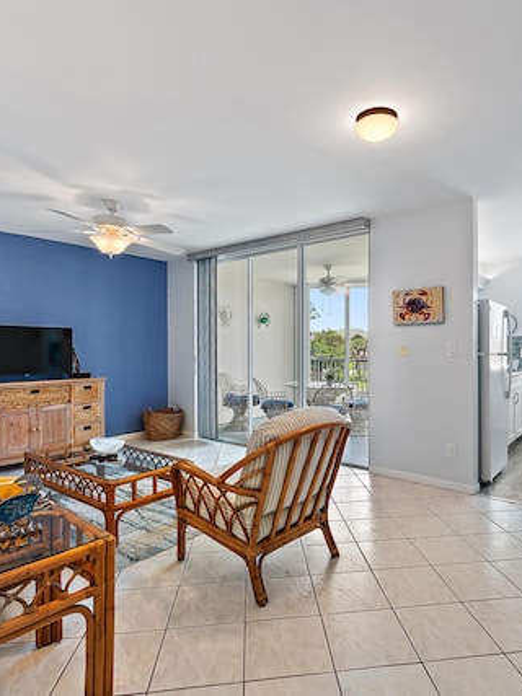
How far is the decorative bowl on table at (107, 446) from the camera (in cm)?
323.0
